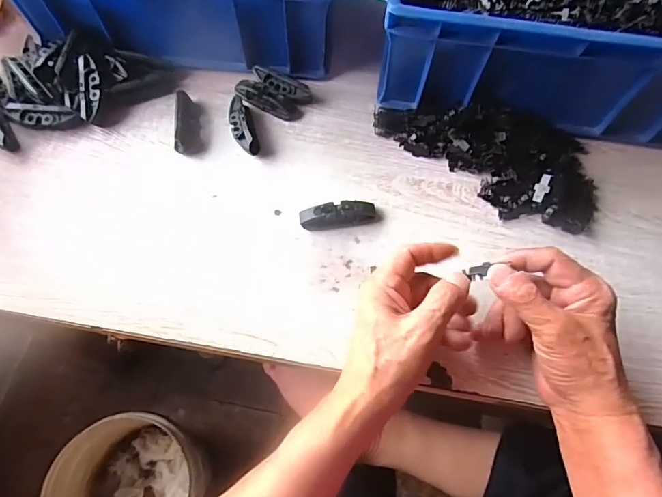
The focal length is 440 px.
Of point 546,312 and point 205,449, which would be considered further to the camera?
point 205,449

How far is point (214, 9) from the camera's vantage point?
1.403 ft

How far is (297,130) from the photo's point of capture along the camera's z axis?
47.6 cm

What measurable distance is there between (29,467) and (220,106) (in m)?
1.055

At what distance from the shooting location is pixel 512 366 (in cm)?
38.2

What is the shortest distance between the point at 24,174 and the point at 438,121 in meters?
0.424

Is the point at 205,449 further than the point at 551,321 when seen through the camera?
Yes

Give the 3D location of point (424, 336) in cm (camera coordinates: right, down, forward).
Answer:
(6.3, 6.0, 29.7)

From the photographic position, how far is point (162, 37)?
47.8cm

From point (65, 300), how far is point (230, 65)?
11.69 inches

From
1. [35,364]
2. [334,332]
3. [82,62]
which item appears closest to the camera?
[334,332]

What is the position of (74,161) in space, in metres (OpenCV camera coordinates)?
(-0.258, -0.088, 0.445)

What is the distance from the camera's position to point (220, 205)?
0.439 meters

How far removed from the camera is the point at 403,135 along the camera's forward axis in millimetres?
465

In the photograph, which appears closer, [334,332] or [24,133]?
[334,332]

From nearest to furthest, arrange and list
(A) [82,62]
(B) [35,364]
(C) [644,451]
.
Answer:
(C) [644,451] → (A) [82,62] → (B) [35,364]

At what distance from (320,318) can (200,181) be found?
0.187 m

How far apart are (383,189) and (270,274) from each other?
0.142 metres

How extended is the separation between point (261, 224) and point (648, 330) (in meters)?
0.359

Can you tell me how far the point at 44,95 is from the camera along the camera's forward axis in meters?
0.455

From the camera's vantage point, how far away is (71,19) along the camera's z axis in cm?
45.4

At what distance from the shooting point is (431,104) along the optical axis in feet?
1.515

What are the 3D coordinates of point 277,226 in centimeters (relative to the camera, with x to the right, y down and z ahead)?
(-5.2, -2.1, 43.0)
